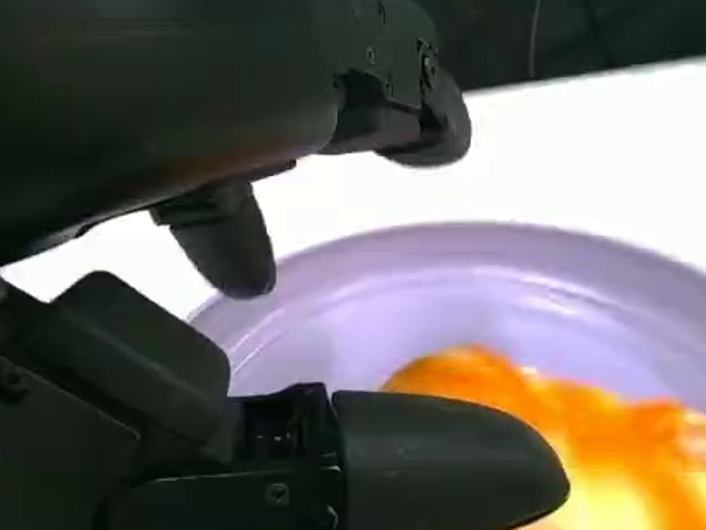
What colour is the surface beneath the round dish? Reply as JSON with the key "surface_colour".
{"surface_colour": "white"}
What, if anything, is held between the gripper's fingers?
Nothing
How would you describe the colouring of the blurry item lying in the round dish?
It is a patchy mix of bright orange and yellow.
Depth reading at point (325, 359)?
0.230 meters
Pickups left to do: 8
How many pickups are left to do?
8 pickups
